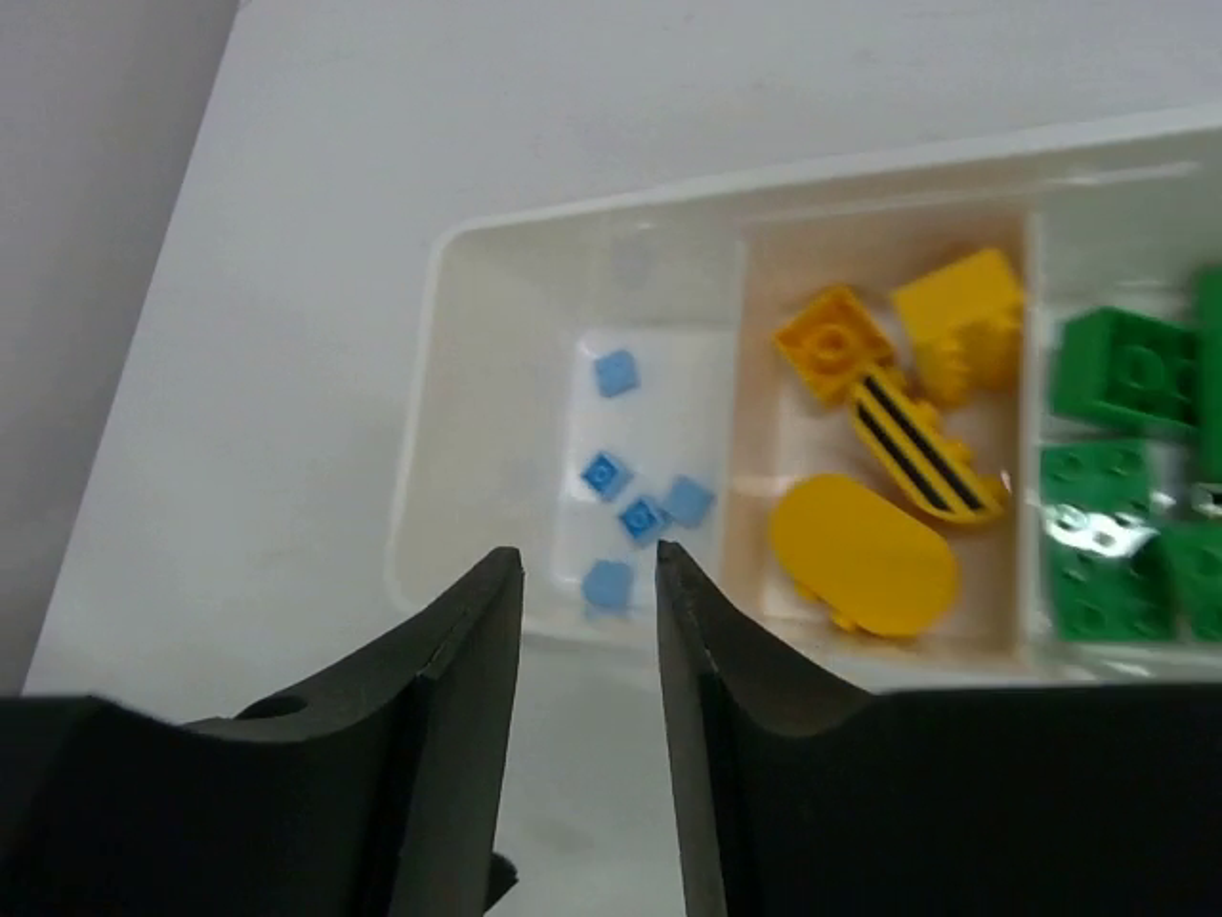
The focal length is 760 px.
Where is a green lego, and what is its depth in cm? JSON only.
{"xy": [1127, 363], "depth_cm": 22.6}
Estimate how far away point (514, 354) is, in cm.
31.3
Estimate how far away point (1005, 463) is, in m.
0.257
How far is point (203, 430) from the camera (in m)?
0.465
